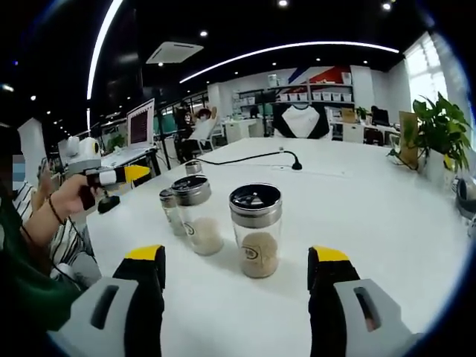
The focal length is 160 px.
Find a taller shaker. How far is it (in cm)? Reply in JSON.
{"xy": [255, 202], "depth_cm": 14.6}
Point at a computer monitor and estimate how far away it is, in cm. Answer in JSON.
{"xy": [141, 115], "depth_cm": 67.4}
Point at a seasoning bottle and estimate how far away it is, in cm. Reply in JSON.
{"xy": [167, 200], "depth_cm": 25.0}
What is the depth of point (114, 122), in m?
4.088
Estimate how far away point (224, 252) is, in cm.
23.4
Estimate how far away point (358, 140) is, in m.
1.953
